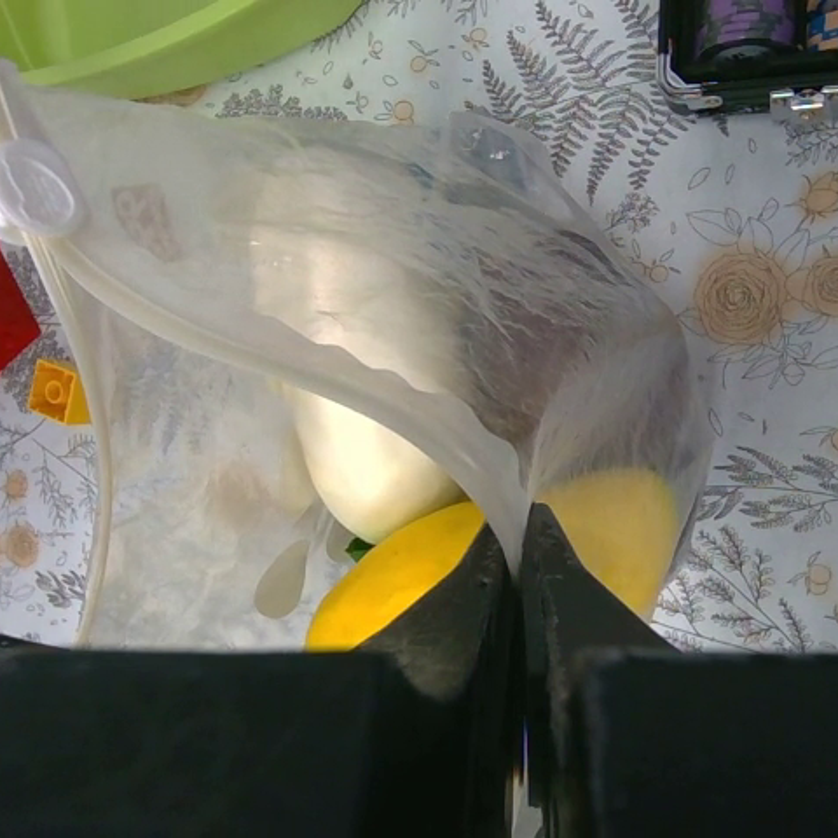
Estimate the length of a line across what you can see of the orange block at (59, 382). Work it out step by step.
True size ≈ 3.7 cm
Edge pixels: (59, 360), (59, 423)
Apparent size = 423 - 360 = 63 px
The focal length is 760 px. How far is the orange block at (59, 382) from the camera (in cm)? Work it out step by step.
Depth = focal length × true size / apparent size = 760 × 3.7 / 63 = 44.6 cm
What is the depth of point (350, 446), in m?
0.217
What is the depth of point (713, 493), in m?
0.345
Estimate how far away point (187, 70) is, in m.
0.386
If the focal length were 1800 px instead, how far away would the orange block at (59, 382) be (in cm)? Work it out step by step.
Depth = focal length × true size / apparent size = 1800 × 3.7 / 63 = 105.7 cm
